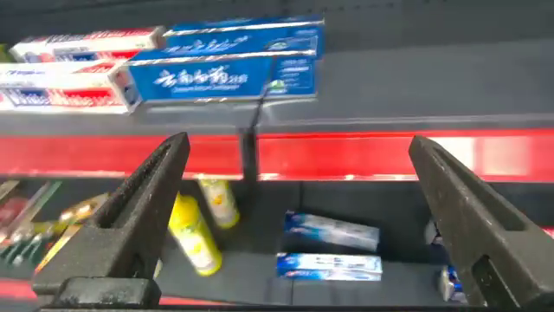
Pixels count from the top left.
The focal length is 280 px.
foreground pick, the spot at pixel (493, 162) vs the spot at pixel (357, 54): the spot at pixel (493, 162)
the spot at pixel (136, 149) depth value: 267 mm
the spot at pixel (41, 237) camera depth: 744 mm
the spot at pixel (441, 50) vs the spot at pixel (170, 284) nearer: the spot at pixel (441, 50)
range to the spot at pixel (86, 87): 281 mm
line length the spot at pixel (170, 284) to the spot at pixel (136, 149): 445 mm
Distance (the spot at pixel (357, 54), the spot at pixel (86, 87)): 295 mm
